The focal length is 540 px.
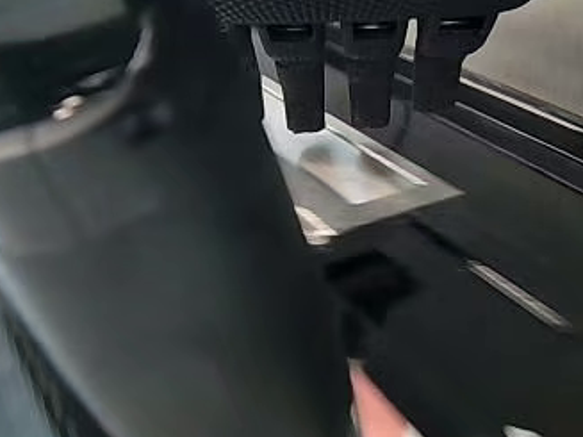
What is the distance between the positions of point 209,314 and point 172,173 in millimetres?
17

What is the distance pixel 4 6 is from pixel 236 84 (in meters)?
0.021

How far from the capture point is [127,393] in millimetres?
63

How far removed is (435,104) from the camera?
0.132m

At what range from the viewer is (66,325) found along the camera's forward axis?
0.188 feet

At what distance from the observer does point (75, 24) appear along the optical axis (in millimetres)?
47

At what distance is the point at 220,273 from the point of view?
2.25 inches

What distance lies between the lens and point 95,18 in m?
0.047

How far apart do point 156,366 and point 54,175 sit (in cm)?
2.4

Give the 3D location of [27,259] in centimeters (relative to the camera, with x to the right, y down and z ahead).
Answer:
(-2.4, 0.4, 5.3)

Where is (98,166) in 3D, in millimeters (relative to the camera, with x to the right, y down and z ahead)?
(-17, -5, 48)

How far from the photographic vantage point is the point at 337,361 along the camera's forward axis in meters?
0.075

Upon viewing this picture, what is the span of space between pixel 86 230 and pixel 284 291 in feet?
0.074

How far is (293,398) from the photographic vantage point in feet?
0.224

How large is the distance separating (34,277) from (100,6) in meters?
0.026

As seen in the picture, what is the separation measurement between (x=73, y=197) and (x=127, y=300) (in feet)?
0.041

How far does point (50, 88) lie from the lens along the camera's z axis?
0.048 meters

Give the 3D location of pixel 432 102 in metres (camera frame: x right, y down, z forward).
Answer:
(0.036, -0.029, 0.132)
